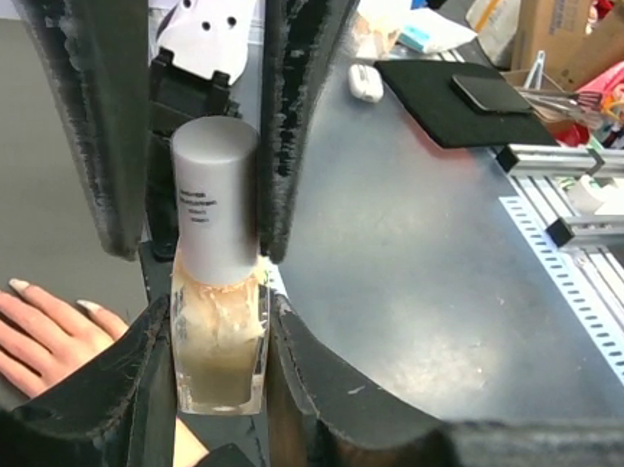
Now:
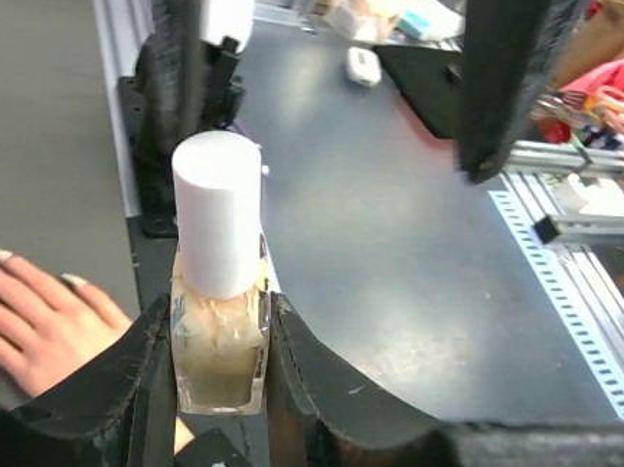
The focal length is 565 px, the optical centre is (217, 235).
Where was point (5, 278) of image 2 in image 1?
[23, 307]
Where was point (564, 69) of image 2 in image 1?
[580, 71]
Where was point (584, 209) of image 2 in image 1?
[599, 210]
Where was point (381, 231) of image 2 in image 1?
[390, 243]
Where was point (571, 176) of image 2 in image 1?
[583, 178]
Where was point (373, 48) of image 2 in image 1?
[375, 64]
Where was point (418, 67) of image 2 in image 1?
[422, 79]
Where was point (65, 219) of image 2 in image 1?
[79, 248]
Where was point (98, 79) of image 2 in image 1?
hidden
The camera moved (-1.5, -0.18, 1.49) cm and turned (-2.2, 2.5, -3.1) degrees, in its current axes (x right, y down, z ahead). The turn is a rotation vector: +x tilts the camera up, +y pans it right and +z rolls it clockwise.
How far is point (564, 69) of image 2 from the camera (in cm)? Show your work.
In image 1: (580, 71)
Lens distortion: small
Corrected for the turn = (580, 71) rotated by (2.2, -2.5, 3.1) degrees = (559, 71)
Parallax in x = 559 - 564 = -5 px, too small to triangulate
Depth by eye: about 243.1 cm
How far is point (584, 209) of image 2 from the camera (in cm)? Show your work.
In image 1: (599, 210)
Lens distortion: small
Corrected for the turn = (599, 210) rotated by (2.2, -2.5, 3.1) degrees = (566, 209)
Parallax in x = 566 - 584 = -18 px
Pixels from centre = 566 - 217 = 349 px
Depth = (focal length * move right - pixels from centre * move ahead) / parallax = (565 * (-1.5) - 349 * 1.49) / (-18) = (-847.5 - 520.01) / (-18) = -1367.51 / (-18) = 76.0 cm
